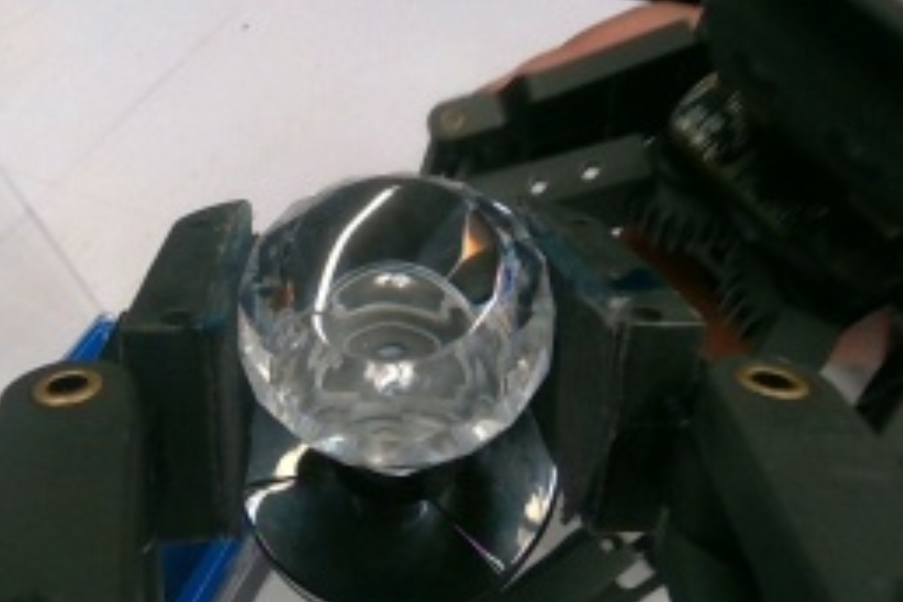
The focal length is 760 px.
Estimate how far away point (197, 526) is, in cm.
8.7
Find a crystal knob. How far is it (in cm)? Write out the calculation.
Pixel: (393, 320)
Endpoints: (397, 176), (397, 474)
Apparent size = 474 - 176 = 298 px
Real size ~ 3.6 cm
Distance = focal length * real size / apparent size = 760 * 3.6 / 298 = 9.2 cm
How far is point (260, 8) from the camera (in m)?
0.430
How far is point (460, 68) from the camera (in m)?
0.398
